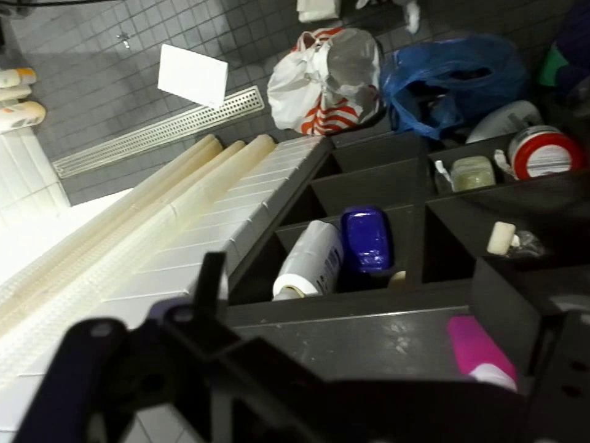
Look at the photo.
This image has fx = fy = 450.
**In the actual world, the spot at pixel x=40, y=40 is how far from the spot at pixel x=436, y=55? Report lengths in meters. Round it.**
1.34 meters

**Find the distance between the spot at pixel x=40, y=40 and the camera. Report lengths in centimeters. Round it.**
155 centimeters

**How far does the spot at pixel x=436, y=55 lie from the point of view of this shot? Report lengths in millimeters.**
1038 millimeters

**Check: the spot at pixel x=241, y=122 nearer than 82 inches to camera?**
Yes

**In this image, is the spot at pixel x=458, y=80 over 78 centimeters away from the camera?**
Yes

